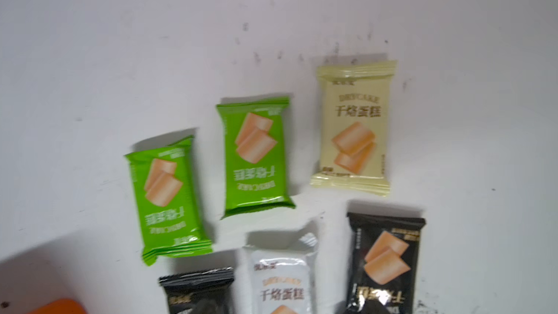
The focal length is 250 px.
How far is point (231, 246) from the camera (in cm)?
19.0
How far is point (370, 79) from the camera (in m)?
0.170
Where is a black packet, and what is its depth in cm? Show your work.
Position in the image: (393, 292)
Edge pixels: (349, 267), (414, 275)
Size in the image = √((414 − 349)² + (275 − 267)²) = 65 px
Physical size ≈ 4.3 cm
Distance = focal length × physical size / size in the image = 250 × 4.3 / 65 = 16.5 cm
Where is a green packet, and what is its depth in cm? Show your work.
Position in the image: (161, 171)
Edge pixels: (159, 148), (178, 256)
Size in the image = √((178 − 159)² + (256 − 148)²) = 110 px
Physical size ≈ 7.5 cm
Distance = focal length × physical size / size in the image = 250 × 7.5 / 110 = 17.0 cm
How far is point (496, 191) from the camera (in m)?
0.179
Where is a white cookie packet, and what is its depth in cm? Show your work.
Position in the image: (282, 269)
Edge pixels: (253, 306), (313, 302)
Size in the image = √((313 − 253)² + (306 − 302)²) = 60 px
Physical size ≈ 4.1 cm
Distance = focal length × physical size / size in the image = 250 × 4.1 / 60 = 17.1 cm
